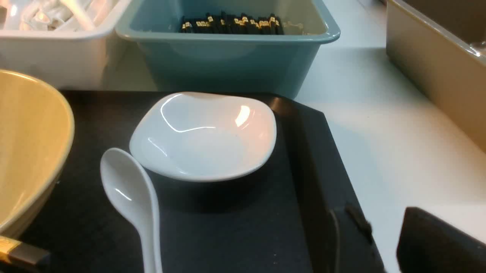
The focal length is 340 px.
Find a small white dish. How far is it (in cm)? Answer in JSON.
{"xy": [205, 140], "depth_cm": 32.9}
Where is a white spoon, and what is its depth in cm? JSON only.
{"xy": [129, 193], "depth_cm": 27.3}
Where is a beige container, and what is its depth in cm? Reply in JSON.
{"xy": [437, 64], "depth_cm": 38.9}
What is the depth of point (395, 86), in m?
0.447
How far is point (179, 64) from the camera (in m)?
0.371
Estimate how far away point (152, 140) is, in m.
0.310
